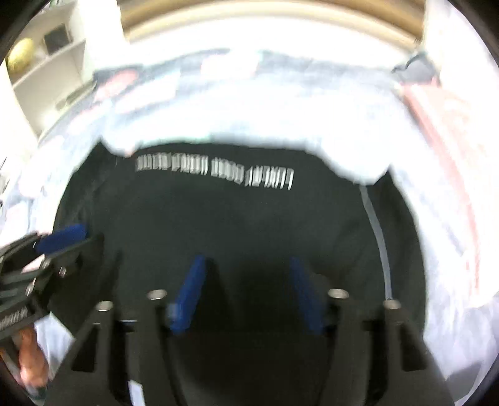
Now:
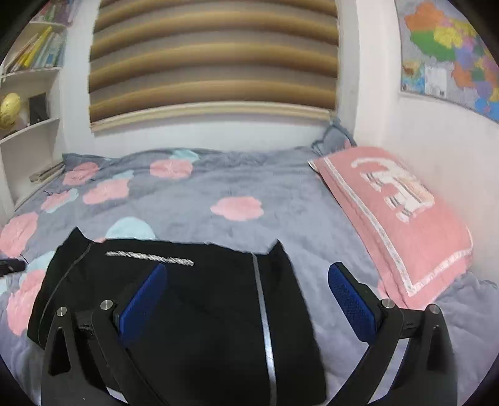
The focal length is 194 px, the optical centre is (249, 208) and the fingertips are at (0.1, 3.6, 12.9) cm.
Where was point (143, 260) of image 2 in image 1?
[196, 175]
